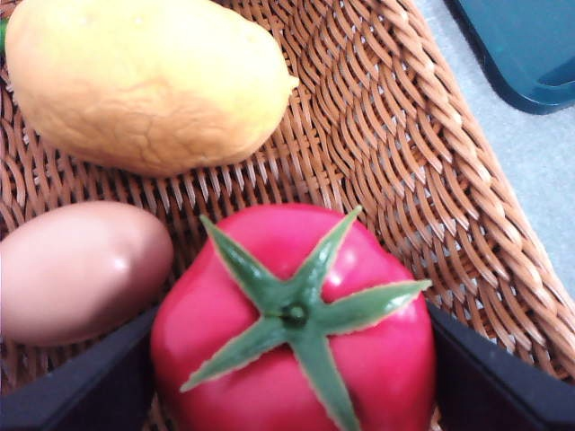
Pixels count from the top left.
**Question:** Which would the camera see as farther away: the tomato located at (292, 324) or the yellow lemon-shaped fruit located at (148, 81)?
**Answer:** The yellow lemon-shaped fruit.

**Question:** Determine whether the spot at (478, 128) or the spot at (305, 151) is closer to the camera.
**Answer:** The spot at (478, 128).

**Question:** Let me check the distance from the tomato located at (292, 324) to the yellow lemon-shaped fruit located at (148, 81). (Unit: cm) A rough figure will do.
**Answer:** Approx. 9 centimeters.

